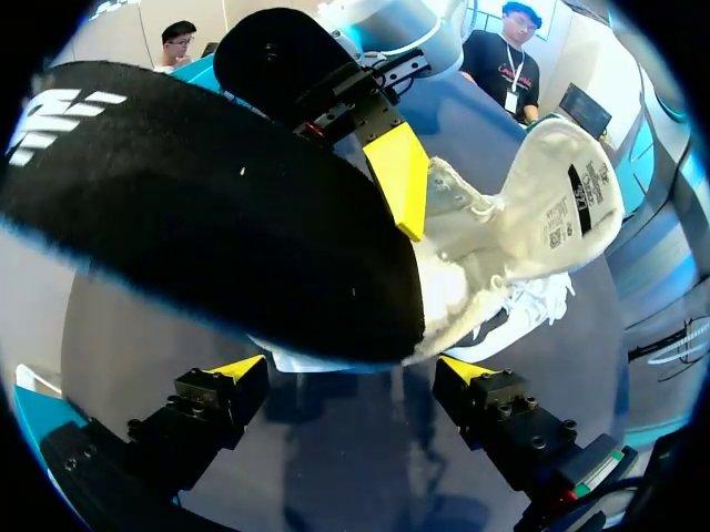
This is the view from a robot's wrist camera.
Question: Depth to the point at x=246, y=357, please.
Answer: Approximately 6.7 inches.

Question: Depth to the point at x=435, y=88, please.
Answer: Approximately 17.5 inches.

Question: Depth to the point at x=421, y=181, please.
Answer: Approximately 3.0 inches.

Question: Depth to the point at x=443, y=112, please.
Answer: Approximately 14.5 inches.

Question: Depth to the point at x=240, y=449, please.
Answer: Approximately 5.3 inches.

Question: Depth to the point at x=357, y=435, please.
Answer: Approximately 5.8 inches.

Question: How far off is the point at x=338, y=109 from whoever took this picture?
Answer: I'd say 4.2 inches.

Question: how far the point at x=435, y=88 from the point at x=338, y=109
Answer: About 22.0 inches.

